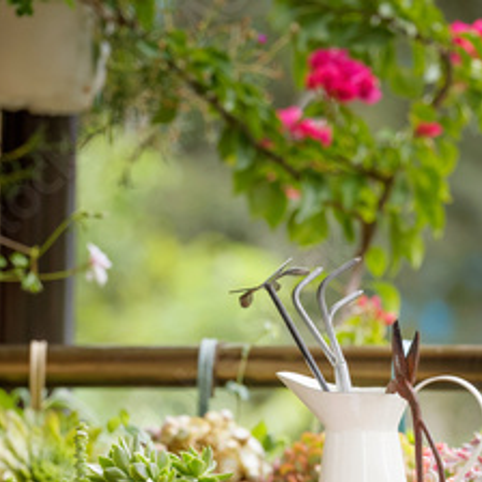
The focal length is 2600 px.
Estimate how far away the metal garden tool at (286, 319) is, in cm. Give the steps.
Edge pixels: (231, 290), (328, 390)
True size across the line of sight ≈ 13.6 cm
Size in pixels = √((328 − 231)² + (390 − 290)²) = 139 px
Distance = focal length × true size / size in pixels = 2600 × 13.6 / 139 = 254.4 cm
